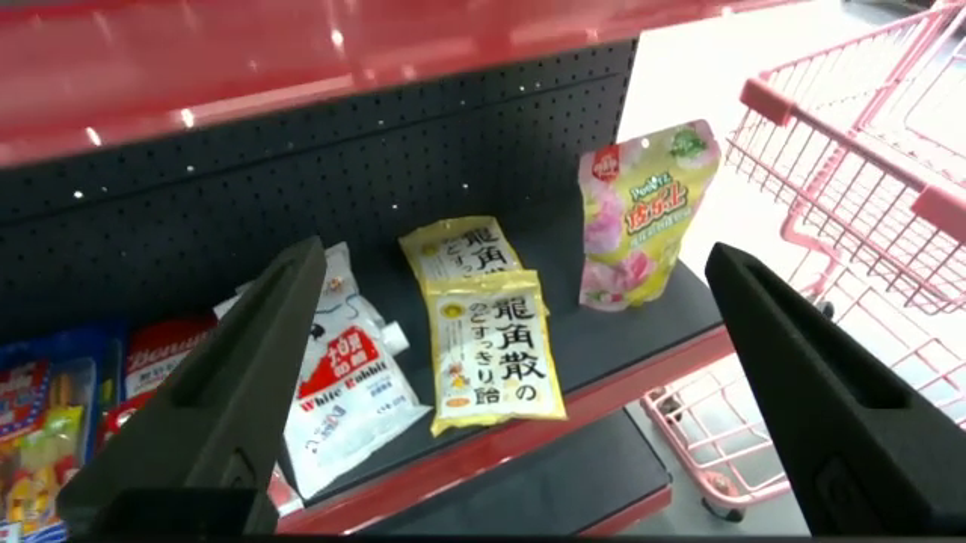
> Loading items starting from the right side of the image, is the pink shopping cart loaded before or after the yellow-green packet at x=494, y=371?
Before
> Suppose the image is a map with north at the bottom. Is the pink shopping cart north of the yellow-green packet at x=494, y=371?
No
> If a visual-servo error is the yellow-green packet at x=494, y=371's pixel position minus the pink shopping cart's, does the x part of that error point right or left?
Left
